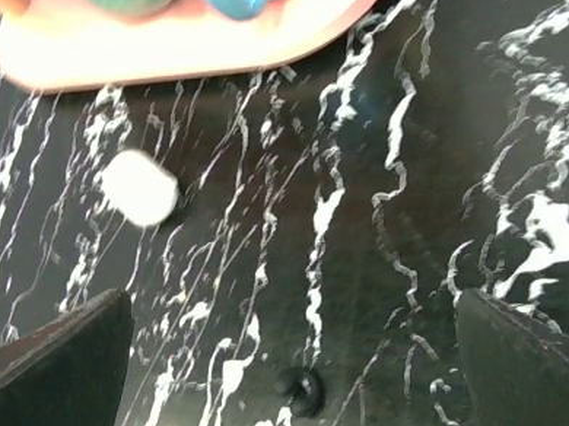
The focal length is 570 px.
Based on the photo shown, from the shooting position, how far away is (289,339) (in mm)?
319

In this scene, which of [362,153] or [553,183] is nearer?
[553,183]

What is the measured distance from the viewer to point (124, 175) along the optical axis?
1.325 ft

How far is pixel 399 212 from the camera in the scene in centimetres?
32.0

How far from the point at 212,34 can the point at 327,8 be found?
9.0cm

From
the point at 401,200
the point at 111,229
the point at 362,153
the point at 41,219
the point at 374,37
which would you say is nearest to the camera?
the point at 401,200

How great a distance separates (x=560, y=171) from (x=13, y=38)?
482 mm

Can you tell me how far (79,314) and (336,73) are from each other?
294 millimetres

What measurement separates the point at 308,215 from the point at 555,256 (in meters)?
0.139

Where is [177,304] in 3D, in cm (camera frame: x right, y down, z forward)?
(-6.8, 5.8, 36.4)

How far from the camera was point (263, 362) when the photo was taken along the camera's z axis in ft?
1.052

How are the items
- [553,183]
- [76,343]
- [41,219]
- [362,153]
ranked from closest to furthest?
[76,343] → [553,183] → [362,153] → [41,219]

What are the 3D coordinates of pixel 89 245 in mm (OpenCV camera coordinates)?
(-143, 24, 421)

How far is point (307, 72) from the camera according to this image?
1.292ft

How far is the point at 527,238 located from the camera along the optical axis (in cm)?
28.3

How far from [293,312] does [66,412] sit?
0.223 metres

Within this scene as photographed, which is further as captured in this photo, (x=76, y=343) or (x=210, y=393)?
(x=210, y=393)

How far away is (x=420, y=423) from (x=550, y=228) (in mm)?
115

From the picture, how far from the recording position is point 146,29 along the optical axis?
1.457 feet

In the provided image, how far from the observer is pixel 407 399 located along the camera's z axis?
10.93 inches

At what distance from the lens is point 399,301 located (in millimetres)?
300

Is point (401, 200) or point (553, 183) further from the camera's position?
point (401, 200)

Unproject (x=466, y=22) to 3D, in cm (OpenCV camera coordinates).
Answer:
(11.2, -11.7, 35.2)
